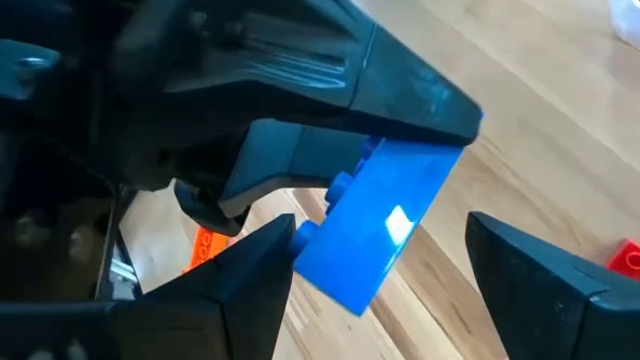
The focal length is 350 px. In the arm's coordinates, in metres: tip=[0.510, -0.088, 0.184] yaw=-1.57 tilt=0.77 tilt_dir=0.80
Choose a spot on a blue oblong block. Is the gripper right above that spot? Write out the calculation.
Blue oblong block: at (350, 252)
Spot straight below the gripper: (385, 227)
Error right in the image ~ 0.005 m, ignoring height (the point only appears left of the landing spot because of the viewpoint)
Error up in the image ~ -0.006 m
Image right, in the arm's axes = (cos(yaw), sin(yaw)) = (cos(-1.57), sin(-1.57)) = (0.001, -1.000)
Image up, in the arm's axes = (-sin(yaw), cos(yaw)) = (1.000, 0.001)
Move = error right * image right + error up * image up = 0.005 * (0.001, -1.000) + (-0.006) * (1.000, 0.001) = (-0.006, -0.005) m
Goal = tip + move = (0.510, -0.088) + (-0.006, -0.005) = (0.504, -0.093) m
Length of the move = sqrt((-0.006)**2 + (-0.005)**2) = 0.008 m
Lined up (within 0.02 m)? 0.008 < 0.02, so yes
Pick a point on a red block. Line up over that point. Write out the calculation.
Red block: at (632, 263)
Spot straight below the gripper: (385, 227)
Error right in the image ~ 0.071 m
Error up in the image ~ -0.024 m
Image right, in the arm's axes = (cos(yaw), sin(yaw)) = (cos(-1.57), sin(-1.57)) = (0.001, -1.000)
Image up, in the arm's axes = (-sin(yaw), cos(yaw)) = (1.000, 0.001)
Move = error right * image right + error up * image up = 0.071 * (0.001, -1.000) + (-0.024) * (1.000, 0.001) = (-0.024, -0.071) m
Goal = tip + move = (0.510, -0.088) + (-0.024, -0.071) = (0.486, -0.159) m
Length of the move = sqrt((-0.024)**2 + (-0.071)**2) = 0.075 m
Already lined up (within 0.02 m)? 0.075 >= 0.02, so no
